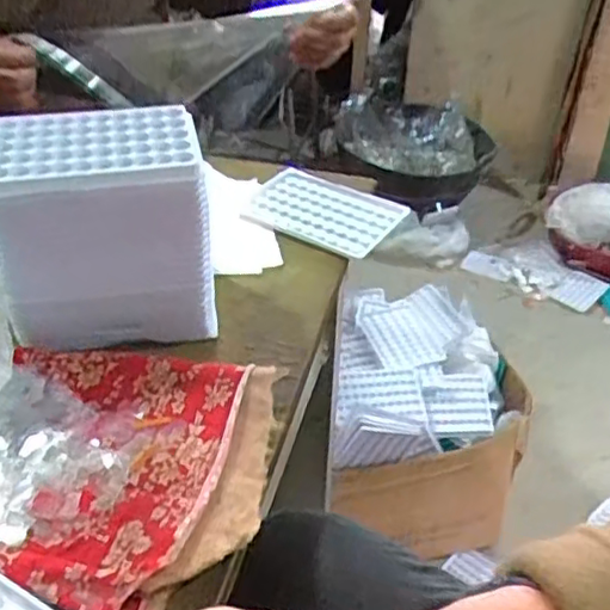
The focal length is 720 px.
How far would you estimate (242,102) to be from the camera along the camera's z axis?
1715 mm

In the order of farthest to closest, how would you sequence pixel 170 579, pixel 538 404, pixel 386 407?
pixel 538 404
pixel 386 407
pixel 170 579

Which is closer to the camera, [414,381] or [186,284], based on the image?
[186,284]

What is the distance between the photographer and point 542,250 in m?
1.794

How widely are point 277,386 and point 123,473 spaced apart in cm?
11.5

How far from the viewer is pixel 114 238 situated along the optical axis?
0.441 m

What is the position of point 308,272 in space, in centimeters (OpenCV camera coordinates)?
(0.3, -2.5, 56.4)

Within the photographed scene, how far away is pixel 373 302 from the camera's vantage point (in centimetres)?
113.1

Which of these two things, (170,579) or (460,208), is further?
(460,208)

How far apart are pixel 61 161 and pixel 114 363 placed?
123mm

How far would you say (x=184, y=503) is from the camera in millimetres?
379

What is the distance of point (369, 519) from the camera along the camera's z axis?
1014 millimetres

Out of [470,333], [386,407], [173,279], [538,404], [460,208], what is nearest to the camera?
[173,279]

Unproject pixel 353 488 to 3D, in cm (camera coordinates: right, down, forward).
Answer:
(6.6, 24.7, 96.4)

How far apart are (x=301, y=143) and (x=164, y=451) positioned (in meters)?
2.045

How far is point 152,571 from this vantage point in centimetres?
34.2

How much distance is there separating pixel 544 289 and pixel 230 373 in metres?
1.415

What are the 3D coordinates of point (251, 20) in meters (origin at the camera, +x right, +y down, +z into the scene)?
(-0.063, -0.335, 0.872)

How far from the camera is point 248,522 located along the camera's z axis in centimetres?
37.2

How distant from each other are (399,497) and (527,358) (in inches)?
26.40

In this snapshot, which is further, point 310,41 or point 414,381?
point 414,381

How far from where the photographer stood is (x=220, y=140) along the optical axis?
1853mm

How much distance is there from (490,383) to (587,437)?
0.471m
